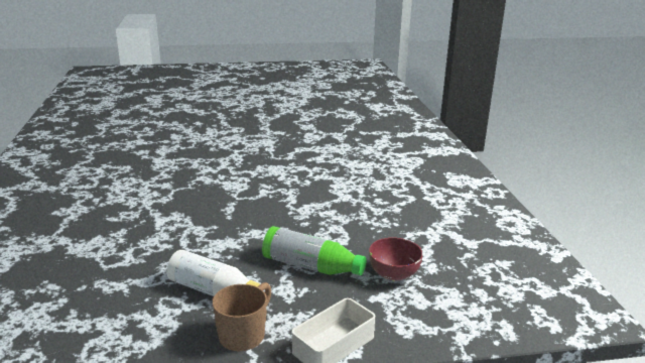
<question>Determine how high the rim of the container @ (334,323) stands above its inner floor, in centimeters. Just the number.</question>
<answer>3</answer>
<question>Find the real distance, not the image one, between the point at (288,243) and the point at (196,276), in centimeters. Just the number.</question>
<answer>16</answer>
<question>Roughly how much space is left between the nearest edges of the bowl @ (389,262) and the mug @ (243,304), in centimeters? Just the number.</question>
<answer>17</answer>
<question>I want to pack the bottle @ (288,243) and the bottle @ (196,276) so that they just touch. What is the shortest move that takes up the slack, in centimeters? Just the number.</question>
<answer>8</answer>
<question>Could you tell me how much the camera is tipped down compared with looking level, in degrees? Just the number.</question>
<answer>26</answer>
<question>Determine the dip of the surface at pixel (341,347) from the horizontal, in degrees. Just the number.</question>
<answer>90</answer>
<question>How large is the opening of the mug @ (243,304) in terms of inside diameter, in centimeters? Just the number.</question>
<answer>7</answer>
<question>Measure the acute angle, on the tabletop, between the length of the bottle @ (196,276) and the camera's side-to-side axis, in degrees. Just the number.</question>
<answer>28</answer>
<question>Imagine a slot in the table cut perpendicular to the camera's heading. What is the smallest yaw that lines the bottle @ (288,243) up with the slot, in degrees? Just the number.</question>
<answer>24</answer>
